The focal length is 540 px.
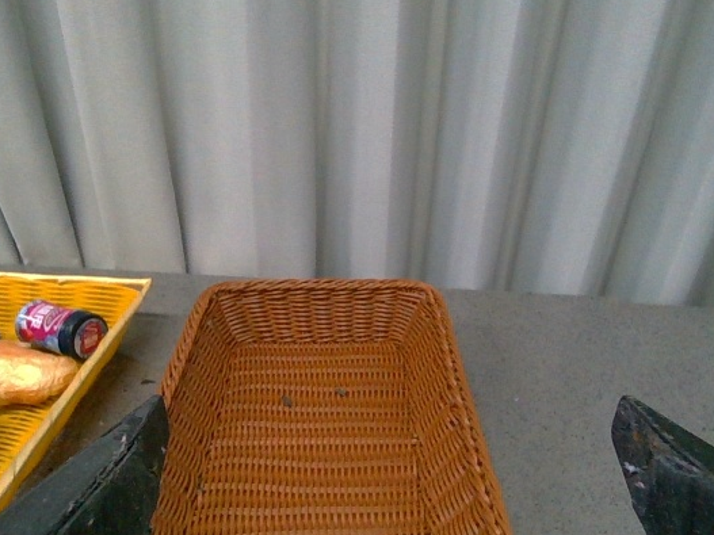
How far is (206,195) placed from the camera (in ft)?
2.197

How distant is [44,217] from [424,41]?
51.3cm

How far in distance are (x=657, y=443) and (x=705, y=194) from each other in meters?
0.647

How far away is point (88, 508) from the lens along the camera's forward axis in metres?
0.075

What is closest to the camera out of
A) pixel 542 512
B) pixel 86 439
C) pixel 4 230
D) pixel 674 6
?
pixel 542 512

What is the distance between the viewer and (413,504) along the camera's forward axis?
1.266ft

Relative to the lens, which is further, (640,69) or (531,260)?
(531,260)

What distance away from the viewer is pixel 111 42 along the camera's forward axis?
55.3 centimetres

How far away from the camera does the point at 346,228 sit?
0.684 m

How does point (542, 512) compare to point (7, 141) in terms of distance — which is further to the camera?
point (7, 141)

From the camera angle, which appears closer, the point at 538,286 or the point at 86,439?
the point at 86,439

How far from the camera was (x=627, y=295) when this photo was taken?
28.17 inches

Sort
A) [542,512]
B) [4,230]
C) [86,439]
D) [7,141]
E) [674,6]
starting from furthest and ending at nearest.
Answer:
1. [4,230]
2. [7,141]
3. [674,6]
4. [86,439]
5. [542,512]

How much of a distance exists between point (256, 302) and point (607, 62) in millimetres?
442

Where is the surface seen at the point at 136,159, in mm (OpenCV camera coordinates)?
(-259, -127, 625)

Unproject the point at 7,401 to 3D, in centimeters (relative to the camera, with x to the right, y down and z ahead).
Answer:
(-30.5, 11.7, 45.1)

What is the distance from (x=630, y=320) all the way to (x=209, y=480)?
0.516 metres

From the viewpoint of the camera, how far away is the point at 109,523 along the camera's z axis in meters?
0.079

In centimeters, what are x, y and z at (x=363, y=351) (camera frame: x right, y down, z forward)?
(0.6, 8.6, 54.9)

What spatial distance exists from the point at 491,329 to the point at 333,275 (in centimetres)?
21.8

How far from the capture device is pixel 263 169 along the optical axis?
2.073ft

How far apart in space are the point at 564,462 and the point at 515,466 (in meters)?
0.043

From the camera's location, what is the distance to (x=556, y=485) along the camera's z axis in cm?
42.2
